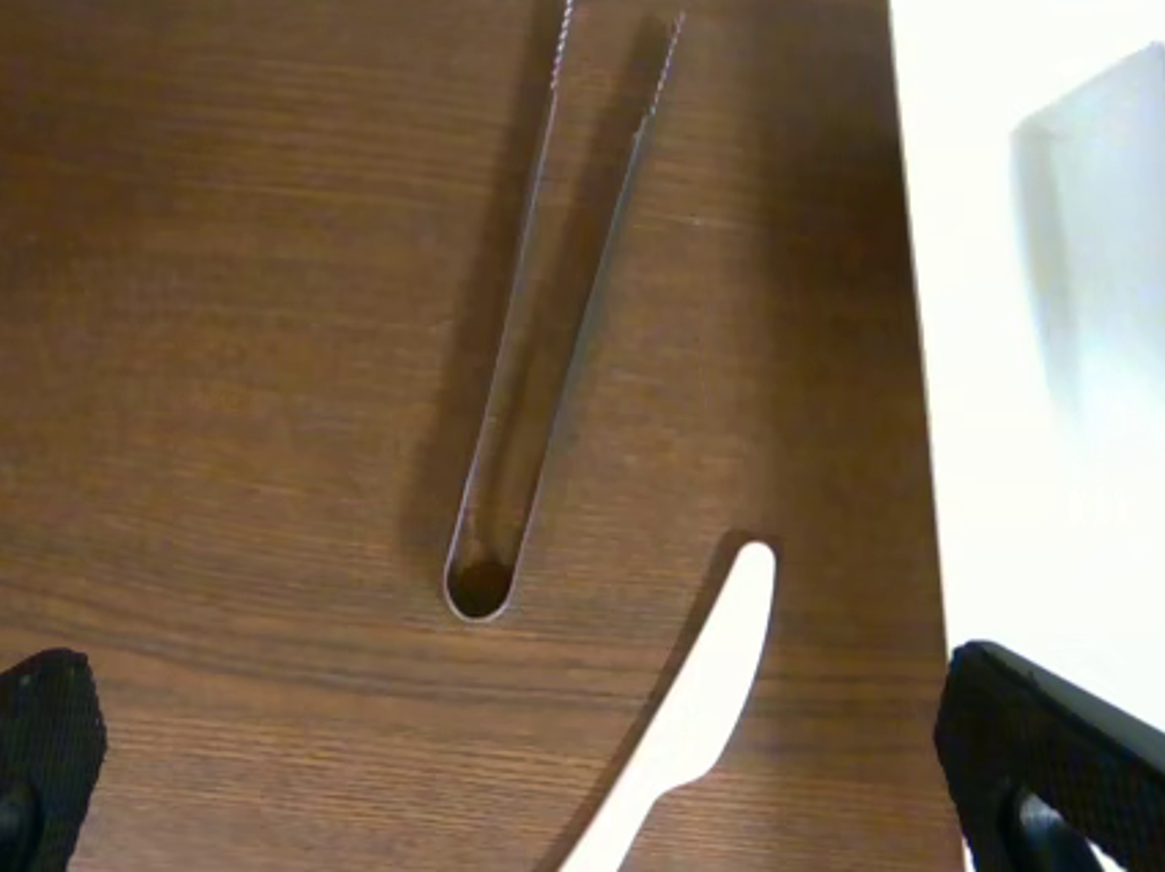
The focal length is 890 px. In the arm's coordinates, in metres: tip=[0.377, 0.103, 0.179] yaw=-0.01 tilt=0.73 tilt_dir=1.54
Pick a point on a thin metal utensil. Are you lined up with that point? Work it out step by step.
Thin metal utensil: pixel (478, 585)
Where the gripper would land if it went straight down: (508, 652)
Offset right in the image ≈ -0.009 m
Offset up in the image ≈ 0.021 m
Image right, in the arm's axes = (cos(yaw), sin(yaw)) = (cos(-0.01), sin(-0.01)) = (1.000, -0.010)
Image up, in the arm's axes = (-sin(yaw), cos(yaw)) = (0.010, 1.000)
Move = offset right × image right + offset up × image up = -0.009 × (1.000, -0.010) + 0.021 × (0.010, 1.000) = (-0.009, 0.021) m
Goal = tip + move = (0.377, 0.103) + (-0.009, 0.021) = (0.368, 0.124) m
Length of the move = √((-0.009)² + 0.021²) = 0.023 m
Lined up (within 0.02 m)? 0.023 ≥ 0.02, so no
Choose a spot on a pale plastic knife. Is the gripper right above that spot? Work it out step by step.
Pale plastic knife: pixel (697, 717)
Where the gripper would land if it went straight down: (508, 652)
Offset right in the image ≈ 0.059 m
Offset up in the image ≈ -0.018 m
Image right, in the arm's axes = (cos(yaw), sin(yaw)) = (cos(-0.01), sin(-0.01)) = (1.000, -0.010)
Image up, in the arm's axes = (-sin(yaw), cos(yaw)) = (0.010, 1.000)
Move = offset right × image right + offset up × image up = 0.059 × (1.000, -0.010) + (-0.018) × (0.010, 1.000) = (0.059, -0.019) m
Goal = tip + move = (0.377, 0.103) + (0.059, -0.019) = (0.436, 0.084) m
Length of the move = √(0.059² + (-0.019)²) = 0.062 m
Lined up (within 0.02 m)? 0.062 ≥ 0.02, so no
